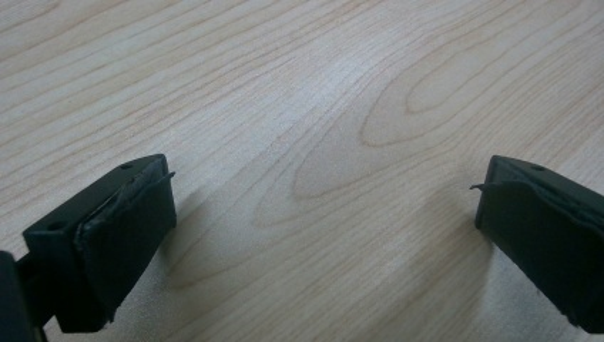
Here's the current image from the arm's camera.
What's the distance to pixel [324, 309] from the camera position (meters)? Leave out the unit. 0.09
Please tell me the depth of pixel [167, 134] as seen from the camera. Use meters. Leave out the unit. 0.11
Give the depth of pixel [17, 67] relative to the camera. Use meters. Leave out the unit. 0.12
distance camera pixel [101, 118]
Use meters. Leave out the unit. 0.11
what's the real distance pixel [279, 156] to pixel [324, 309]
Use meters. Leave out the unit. 0.05
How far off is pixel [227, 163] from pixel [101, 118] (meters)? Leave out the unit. 0.05
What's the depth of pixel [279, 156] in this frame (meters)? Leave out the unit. 0.11
